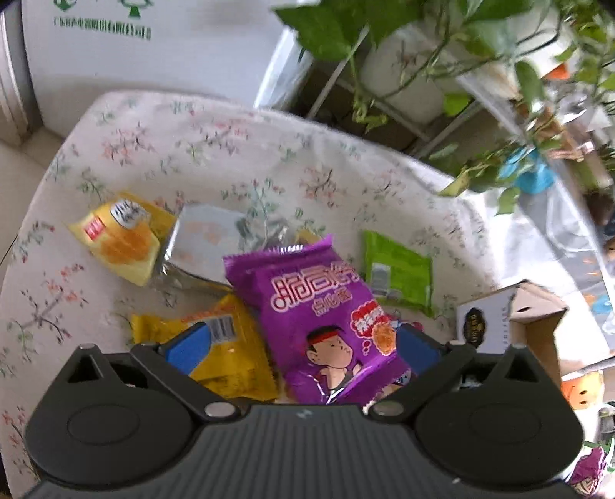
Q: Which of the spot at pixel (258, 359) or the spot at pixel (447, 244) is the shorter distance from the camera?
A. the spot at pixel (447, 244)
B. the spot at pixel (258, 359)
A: B
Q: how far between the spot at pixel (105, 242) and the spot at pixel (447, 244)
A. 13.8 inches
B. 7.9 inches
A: A
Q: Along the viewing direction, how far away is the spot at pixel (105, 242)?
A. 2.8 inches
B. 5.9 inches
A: B
